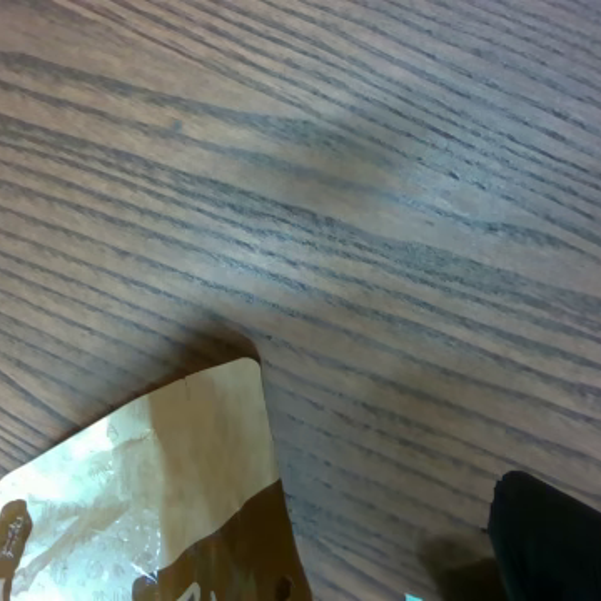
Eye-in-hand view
Prompt: Determine the axial distance between the fingertips and the packet at (141, 516). Give it in cm.
Response: 3.4 centimeters

Prompt: Find: distance between gripper tips and the brown printed label at (241, 566). Give it in cm.
Response: 7.6 centimeters

Prompt: How much up-down offset separates the packet at (141, 516) from the TCP's approach line in the tool frame? Give it in cm.
Response: Down: 4.1 centimeters

